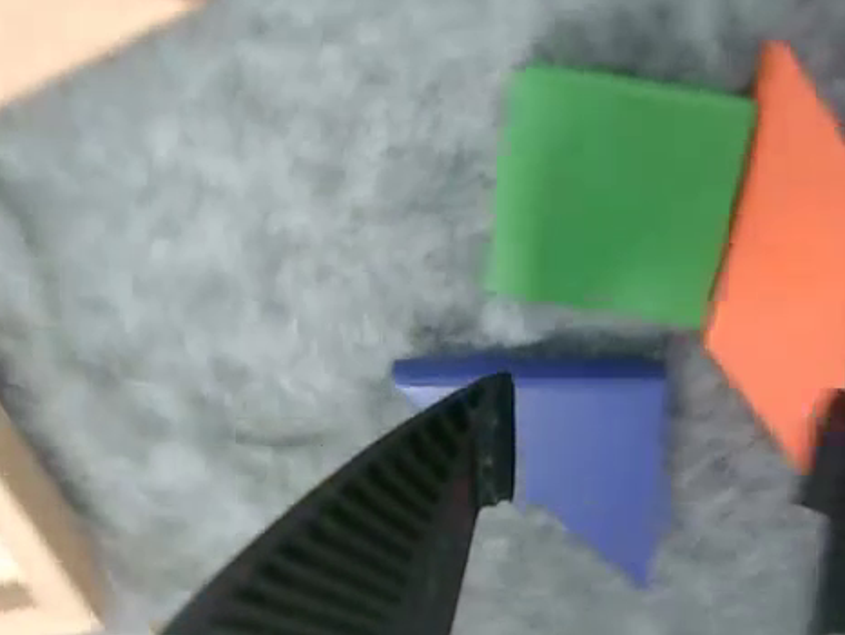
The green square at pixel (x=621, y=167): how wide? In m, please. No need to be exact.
Something like 0.04 m.
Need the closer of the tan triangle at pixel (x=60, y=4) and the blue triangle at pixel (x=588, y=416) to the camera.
The nearer one is the tan triangle.
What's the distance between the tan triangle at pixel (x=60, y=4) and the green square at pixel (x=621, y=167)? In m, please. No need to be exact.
Just about 0.09 m.
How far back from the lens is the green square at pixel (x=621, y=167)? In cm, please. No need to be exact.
13 cm from the camera.
